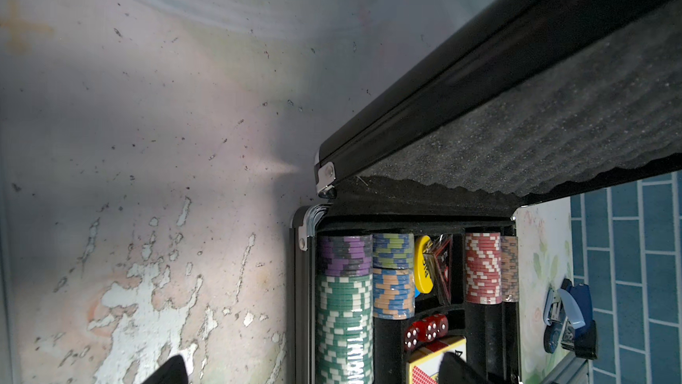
The lateral shift required before the jaws line up with the lid at x=550, y=104 is 8.5 cm to the right.
The forward distance from the fingertips along the gripper's pointing direction to the lid at x=550, y=104 is 3.7 cm.
In the eye-in-hand camera, the up/down gap between the gripper's aim and the lid at x=550, y=104 is 7.3 cm up.
